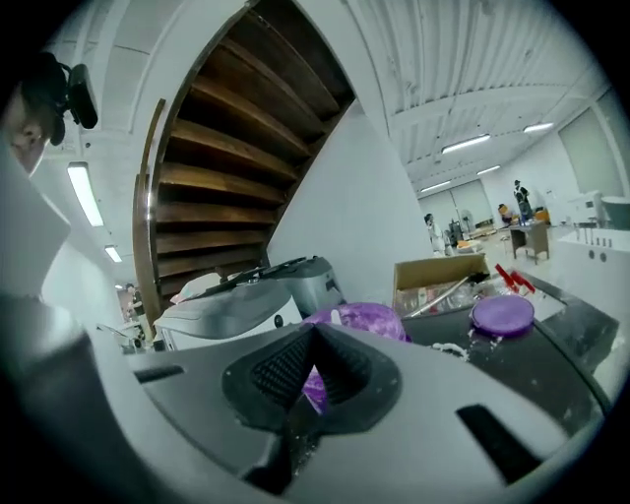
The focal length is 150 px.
Query: Compare the depth of the surface at [412, 269] and the surface at [372, 131]; which is closer to the camera?
Result: the surface at [412, 269]
Query: Compare the depth of the surface at [290, 288] and the surface at [235, 314]; which is closer to the camera?
Result: the surface at [235, 314]
Query: Compare the depth of the surface at [292, 322] and the surface at [321, 218]; which is closer to the camera?
Result: the surface at [292, 322]
Query: Give me the depth of the surface at [442, 258]. [inches]
Result: 26.0 in
Query: Quick check: how far is the surface at [442, 258] from the surface at [292, 322] (inches)?
Result: 32.8 in
Query: For the log: distance between the surface at [412, 269] and the surface at [290, 288] (inches)?
Result: 30.7 in
